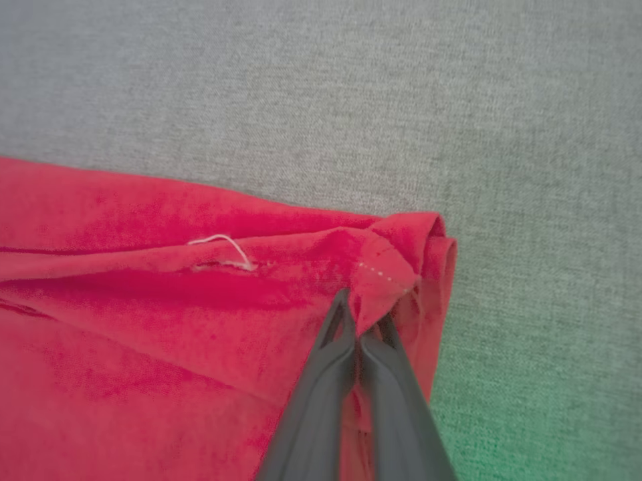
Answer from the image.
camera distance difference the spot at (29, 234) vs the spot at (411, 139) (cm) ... 3
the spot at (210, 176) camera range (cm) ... 14
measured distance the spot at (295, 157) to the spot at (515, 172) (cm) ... 8
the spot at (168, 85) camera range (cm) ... 16
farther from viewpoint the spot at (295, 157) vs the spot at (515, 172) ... spot at (295, 157)
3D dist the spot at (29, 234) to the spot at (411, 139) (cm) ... 17
